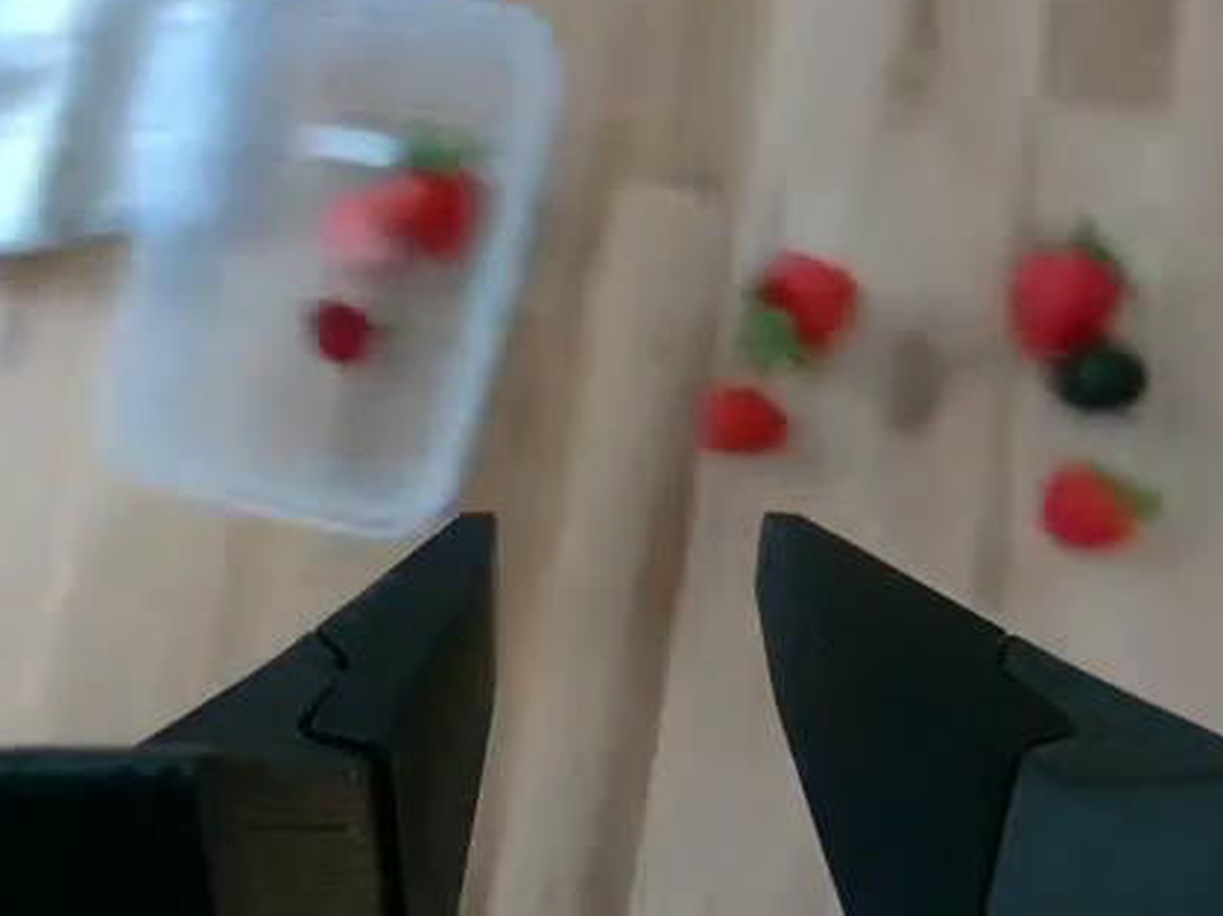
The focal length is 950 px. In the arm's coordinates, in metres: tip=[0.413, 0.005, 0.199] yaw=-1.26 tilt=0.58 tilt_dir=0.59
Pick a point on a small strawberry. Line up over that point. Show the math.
Small strawberry: at (1095, 507)
Where the gripper would land: (710, 582)
Gap right in the picture ≈ 0.116 m
Gap up in the picture ≈ 0.021 m
Picture right, in the arm's axes = (cos(yaw), sin(yaw)) = (cos(-1.26), sin(-1.26)) = (0.306, -0.952)
Picture up, in the arm's axes = (-sin(yaw), cos(yaw)) = (0.952, 0.306)
Move = gap right · picture right + gap up · picture up = 0.116 · (0.306, -0.952) + 0.021 · (0.952, 0.306) = (0.055, -0.104) m
New position = tip + move = (0.413, 0.005) + (0.055, -0.104) = (0.468, -0.099) m
Distance to move = √(0.055² + (-0.104)²) = 0.118 m
Lined up before moving (within 0.02 m)? 0.118 ≥ 0.02, so no
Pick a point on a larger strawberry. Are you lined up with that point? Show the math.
Larger strawberry: at (1063, 276)
Where the gripper would land: (710, 582)
Gap right in the picture ≈ 0.110 m
Gap up in the picture ≈ 0.088 m
Picture right, in the arm's axes = (cos(yaw), sin(yaw)) = (cos(-1.26), sin(-1.26)) = (0.306, -0.952)
Picture up, in the arm's axes = (-sin(yaw), cos(yaw)) = (0.952, 0.306)
Move = gap right · picture right + gap up · picture up = 0.110 · (0.306, -0.952) + 0.088 · (0.952, 0.306) = (0.117, -0.078) m
New position = tip + move = (0.413, 0.005) + (0.117, -0.078) = (0.530, -0.073) m
Distance to move = √(0.117² + (-0.078)²) = 0.141 m
Lined up (within 0.02 m)? 0.141 ≥ 0.02, so no
